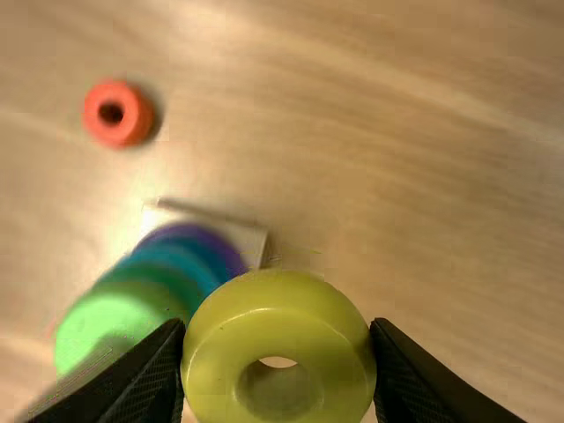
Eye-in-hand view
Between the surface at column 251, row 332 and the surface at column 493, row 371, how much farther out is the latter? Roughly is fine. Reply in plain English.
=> 167 mm farther.
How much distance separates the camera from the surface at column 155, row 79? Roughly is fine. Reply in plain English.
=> It's 234 mm away.
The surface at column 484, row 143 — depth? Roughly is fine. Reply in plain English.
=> The depth is 225 mm.
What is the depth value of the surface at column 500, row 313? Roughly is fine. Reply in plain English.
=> Roughly 237 mm.
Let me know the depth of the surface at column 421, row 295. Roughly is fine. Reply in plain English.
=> 239 mm.
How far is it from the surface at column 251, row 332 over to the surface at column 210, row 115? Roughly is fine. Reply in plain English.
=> It comes to 189 mm.
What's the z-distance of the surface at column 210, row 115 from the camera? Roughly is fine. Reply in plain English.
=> Somewhere near 234 mm.
